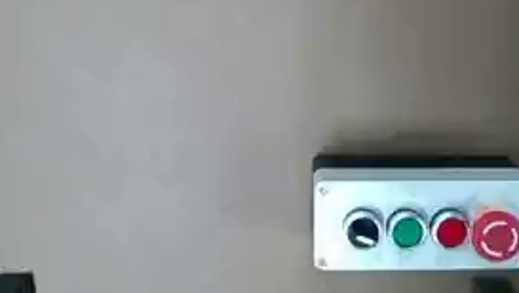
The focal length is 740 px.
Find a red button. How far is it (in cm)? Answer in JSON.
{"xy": [499, 236], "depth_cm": 54.6}
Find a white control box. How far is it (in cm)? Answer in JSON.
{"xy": [402, 217], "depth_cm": 55.3}
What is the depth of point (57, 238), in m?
0.630
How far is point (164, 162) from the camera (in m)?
0.621
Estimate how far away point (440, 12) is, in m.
0.605
